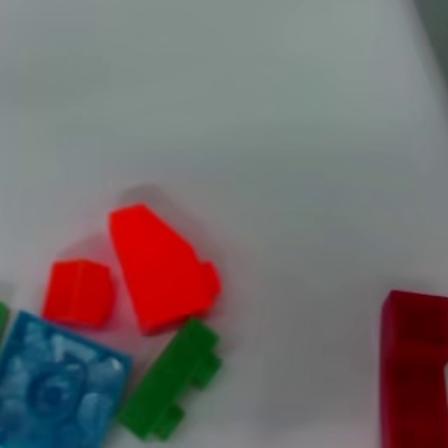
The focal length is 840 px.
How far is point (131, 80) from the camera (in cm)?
25.2
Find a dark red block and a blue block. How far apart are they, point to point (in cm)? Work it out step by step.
Dark red block: at (417, 366), depth ≈ 21.9 cm
Blue block: at (48, 387), depth ≈ 21.6 cm
Offset in the image plane ≈ 9.5 cm
Depth offset = 21.9 - 21.6 = 0.3 cm
Distance = sqrt(offset in the image plane^2 + depth offset^2) = sqrt(9.5^2 + 0.3^2) = 9.5 cm
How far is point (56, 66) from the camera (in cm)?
25.3
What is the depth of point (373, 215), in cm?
24.0
